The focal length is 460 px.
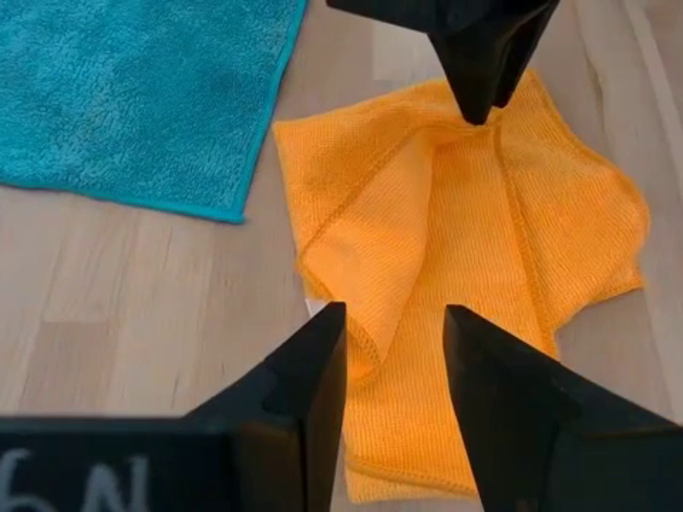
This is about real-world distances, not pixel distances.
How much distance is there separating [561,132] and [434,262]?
0.368 ft

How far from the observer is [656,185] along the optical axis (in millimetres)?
256

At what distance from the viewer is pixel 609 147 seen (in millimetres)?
268

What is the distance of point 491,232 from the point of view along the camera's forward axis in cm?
24.6

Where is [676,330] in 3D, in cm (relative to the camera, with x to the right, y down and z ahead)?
(16.8, 3.7, 22.5)

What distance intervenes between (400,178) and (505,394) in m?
0.20

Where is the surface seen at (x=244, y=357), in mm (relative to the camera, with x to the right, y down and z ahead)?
(-51, 53, 243)

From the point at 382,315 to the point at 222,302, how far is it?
3.55 inches

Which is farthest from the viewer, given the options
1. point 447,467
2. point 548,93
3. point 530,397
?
point 548,93

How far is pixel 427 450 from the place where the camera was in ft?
0.69

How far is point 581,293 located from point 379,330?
10.4 centimetres

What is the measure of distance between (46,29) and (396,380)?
0.36 m

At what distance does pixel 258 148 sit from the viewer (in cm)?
29.0

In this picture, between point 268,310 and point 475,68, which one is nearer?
point 475,68

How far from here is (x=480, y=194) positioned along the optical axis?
0.838 ft

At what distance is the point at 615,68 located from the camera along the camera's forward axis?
0.949ft

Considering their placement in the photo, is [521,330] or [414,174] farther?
[414,174]

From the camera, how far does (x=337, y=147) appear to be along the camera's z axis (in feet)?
0.88

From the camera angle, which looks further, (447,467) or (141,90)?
(141,90)

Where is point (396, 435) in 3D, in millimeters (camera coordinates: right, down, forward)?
(25, 82, 212)

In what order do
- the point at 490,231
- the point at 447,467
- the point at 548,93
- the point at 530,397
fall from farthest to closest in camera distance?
the point at 548,93
the point at 490,231
the point at 447,467
the point at 530,397

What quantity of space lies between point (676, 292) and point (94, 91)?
375 millimetres

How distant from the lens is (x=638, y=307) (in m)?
0.23
